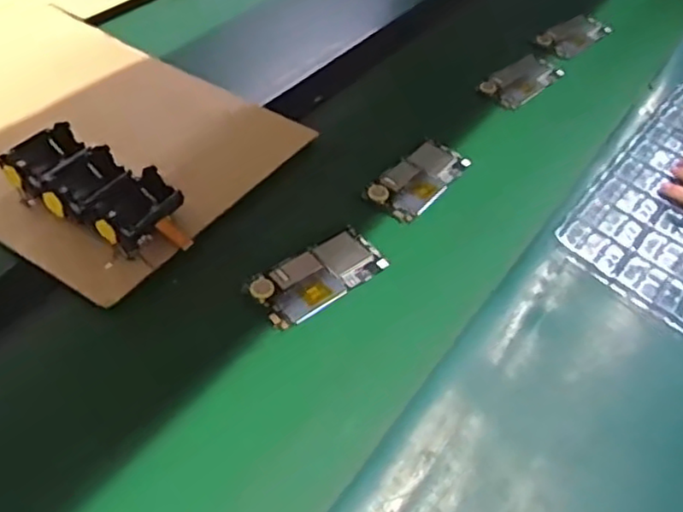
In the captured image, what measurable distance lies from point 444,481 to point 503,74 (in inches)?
22.22

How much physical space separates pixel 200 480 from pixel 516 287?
12.66 inches

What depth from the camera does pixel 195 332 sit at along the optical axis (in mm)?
605

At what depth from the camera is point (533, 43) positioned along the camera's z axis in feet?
3.022

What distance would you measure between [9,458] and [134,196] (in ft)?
0.815

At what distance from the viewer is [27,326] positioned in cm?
60.1

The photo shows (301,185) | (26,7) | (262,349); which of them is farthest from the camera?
(26,7)

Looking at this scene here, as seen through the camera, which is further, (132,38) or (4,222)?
(132,38)

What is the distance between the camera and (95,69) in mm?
822

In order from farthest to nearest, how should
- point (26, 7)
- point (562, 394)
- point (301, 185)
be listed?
point (26, 7) → point (301, 185) → point (562, 394)

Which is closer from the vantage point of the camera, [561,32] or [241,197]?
[241,197]

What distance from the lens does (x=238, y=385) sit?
578mm

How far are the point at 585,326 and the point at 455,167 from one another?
0.739 feet

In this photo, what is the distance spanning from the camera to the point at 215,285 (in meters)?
0.605

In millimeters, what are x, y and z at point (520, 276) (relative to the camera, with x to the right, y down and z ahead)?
(171, 19, 631)

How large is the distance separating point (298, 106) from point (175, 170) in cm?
21.3

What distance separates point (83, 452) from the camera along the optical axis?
60.5cm

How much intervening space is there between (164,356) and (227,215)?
13.8 centimetres

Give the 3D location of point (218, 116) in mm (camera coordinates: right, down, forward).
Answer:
(-128, -147, 707)

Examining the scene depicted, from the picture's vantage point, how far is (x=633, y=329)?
583 mm

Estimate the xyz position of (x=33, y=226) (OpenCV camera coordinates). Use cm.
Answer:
(-27.4, -2.6, 61.4)

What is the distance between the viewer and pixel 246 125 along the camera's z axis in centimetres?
69.5

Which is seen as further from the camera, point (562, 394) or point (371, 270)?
point (371, 270)
